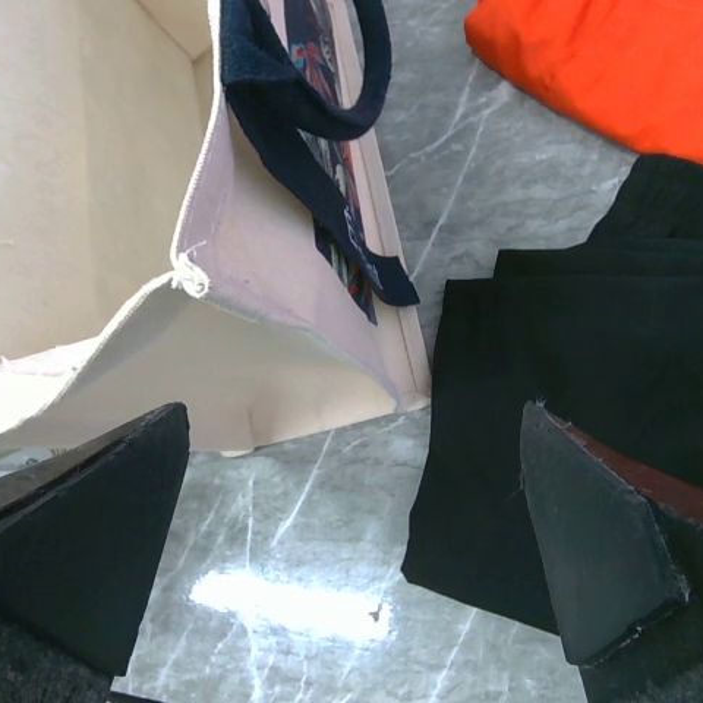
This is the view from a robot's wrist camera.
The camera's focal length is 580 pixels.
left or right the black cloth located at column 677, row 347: Right
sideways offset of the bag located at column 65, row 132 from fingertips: 14.5 cm to the left
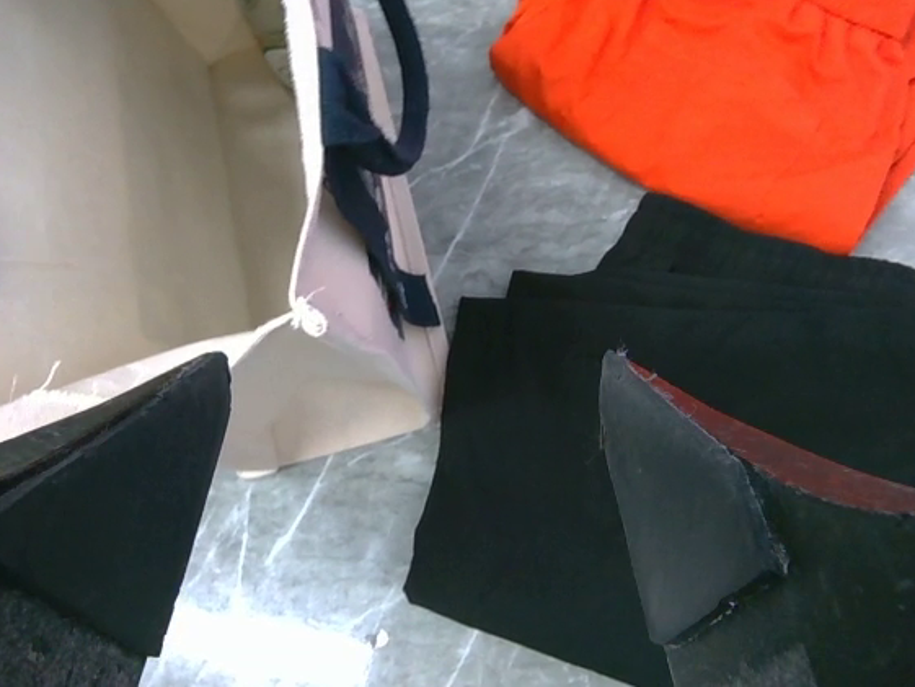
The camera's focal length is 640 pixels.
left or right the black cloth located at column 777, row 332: Right
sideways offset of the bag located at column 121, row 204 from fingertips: 15.1 cm to the left
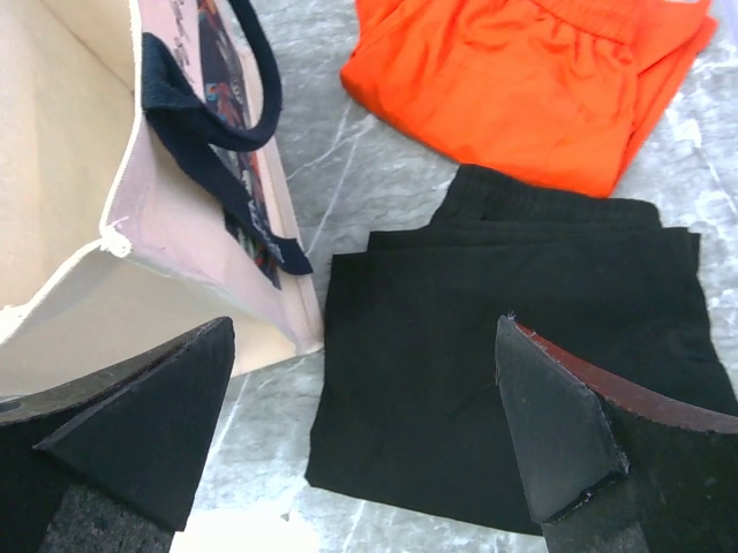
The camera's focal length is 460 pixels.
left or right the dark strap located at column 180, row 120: Left
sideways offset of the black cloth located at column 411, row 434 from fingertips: 3.0 cm to the right
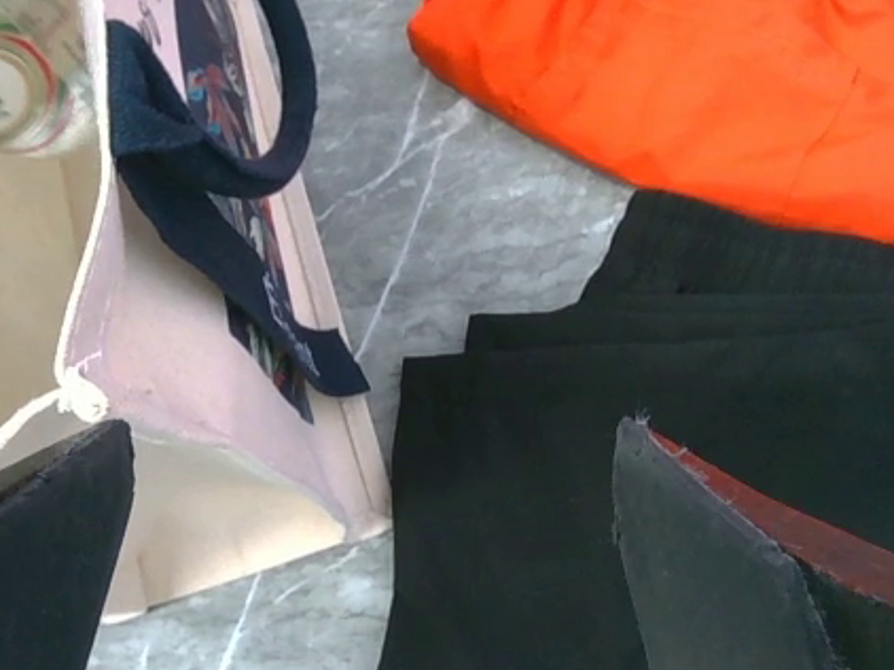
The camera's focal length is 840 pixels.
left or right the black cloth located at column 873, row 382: Right
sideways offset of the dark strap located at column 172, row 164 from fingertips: 5.0 cm to the left
